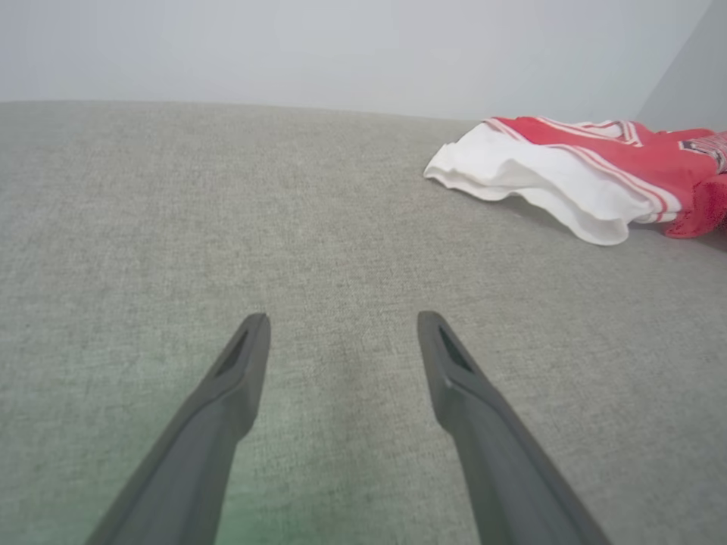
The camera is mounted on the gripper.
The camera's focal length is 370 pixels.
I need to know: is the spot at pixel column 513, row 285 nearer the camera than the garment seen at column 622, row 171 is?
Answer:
yes
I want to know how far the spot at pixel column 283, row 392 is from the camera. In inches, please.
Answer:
approx. 5.2 in
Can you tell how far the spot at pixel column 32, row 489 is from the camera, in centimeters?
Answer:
approx. 10.2 cm
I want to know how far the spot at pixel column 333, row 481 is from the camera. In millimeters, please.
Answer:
approx. 118 mm
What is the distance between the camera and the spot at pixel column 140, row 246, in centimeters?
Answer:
approx. 16.7 cm
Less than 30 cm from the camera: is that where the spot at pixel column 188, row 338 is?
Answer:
yes
